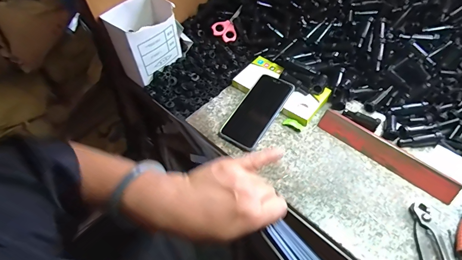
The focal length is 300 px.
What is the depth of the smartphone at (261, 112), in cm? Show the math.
Opposite edges: (278, 78), (234, 144)
True size across the line of sight ≈ 14.8 cm
Size in pixels = sqrt((278 - 234)^2 + (144 - 78)^2) = 79 px
Depth = focal length * true size / size in pixels = 300 * 14.8 / 79 = 56.2 cm
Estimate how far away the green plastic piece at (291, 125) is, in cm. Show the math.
Opposite edges: (283, 120), (303, 129)
True size across the line of sight ≈ 4.0 cm
Size in pixels = sqrt((303 - 283)^2 + (129 - 120)^2) = 22 px
Depth = focal length * true size / size in pixels = 300 * 4.0 / 22 = 54.5 cm
